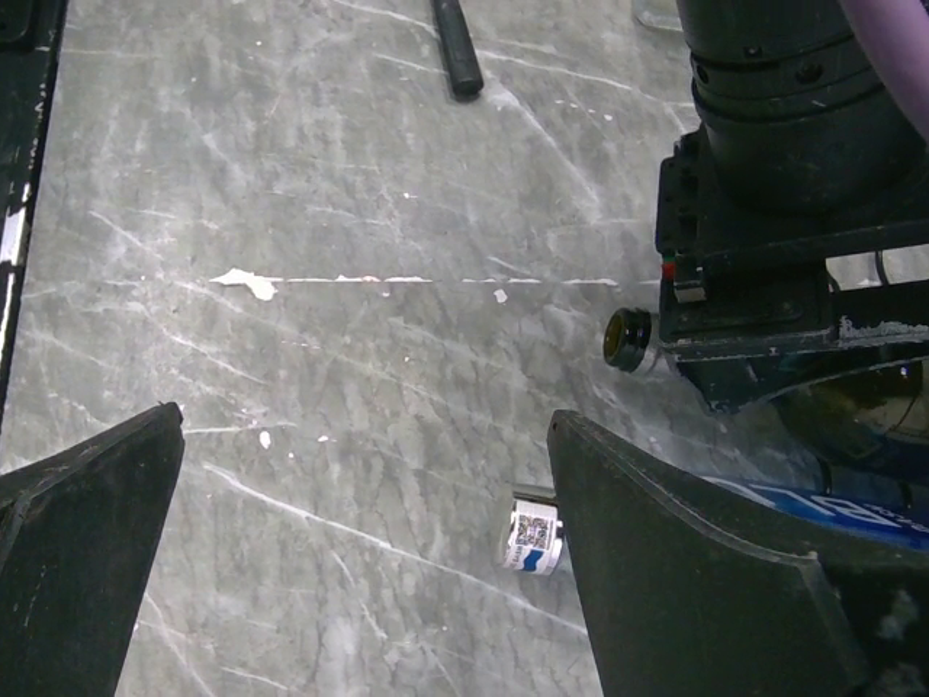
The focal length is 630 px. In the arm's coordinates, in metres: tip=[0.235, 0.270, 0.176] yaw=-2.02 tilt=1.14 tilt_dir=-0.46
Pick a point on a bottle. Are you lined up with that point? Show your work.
Bottle: pixel (893, 421)
Where the gripper would land if lowered straight down: (371, 474)
Offset right in the image ≈ 0.210 m
Offset up in the image ≈ 0.014 m
Image right, in the arm's axes = (cos(yaw), sin(yaw)) = (cos(-2.02), sin(-2.02)) = (-0.434, -0.901)
Image up, in the arm's axes = (-sin(yaw), cos(yaw)) = (0.901, -0.434)
Move = offset right × image right + offset up × image up = 0.210 × (-0.434, -0.901) + 0.014 × (0.901, -0.434) = (-0.079, -0.195) m
New position = tip + move = (0.235, 0.270) + (-0.079, -0.195) = (0.156, 0.075) m
Length of the move = √((-0.079)² + (-0.195)²) = 0.210 m
Lined up (within 0.02 m)? 0.210 ≥ 0.02, so no
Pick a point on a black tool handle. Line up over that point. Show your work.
Black tool handle: pixel (462, 66)
Where the gripper would land if lowered straight down: (371, 474)
Offset right in the image ≈ 0.051 m
Offset up in the image ≈ 0.226 m
Image right, in the arm's axes = (cos(yaw), sin(yaw)) = (cos(-2.02), sin(-2.02)) = (-0.434, -0.901)
Image up, in the arm's axes = (-sin(yaw), cos(yaw)) = (0.901, -0.434)
Move = offset right × image right + offset up × image up = 0.051 × (-0.434, -0.901) + 0.226 × (0.901, -0.434) = (0.181, -0.144) m
New position = tip + move = (0.235, 0.270) + (0.181, -0.144) = (0.416, 0.126) m
Length of the move = √(0.181² + (-0.144)²) = 0.231 m
Already lined up (within 0.02 m)? 0.231 ≥ 0.02, so no
